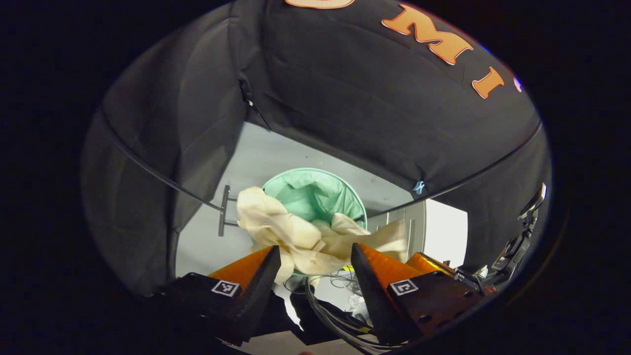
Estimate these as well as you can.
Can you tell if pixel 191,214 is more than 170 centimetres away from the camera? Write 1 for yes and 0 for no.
0
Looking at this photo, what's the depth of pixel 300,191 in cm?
76.9 centimetres
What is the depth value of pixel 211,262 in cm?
63.9 centimetres
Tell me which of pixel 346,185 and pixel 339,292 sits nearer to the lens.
pixel 346,185
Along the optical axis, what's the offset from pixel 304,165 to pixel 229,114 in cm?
-27.0 centimetres
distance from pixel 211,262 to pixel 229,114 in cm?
97.8 centimetres
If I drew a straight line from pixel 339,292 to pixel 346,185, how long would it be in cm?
78.7 centimetres
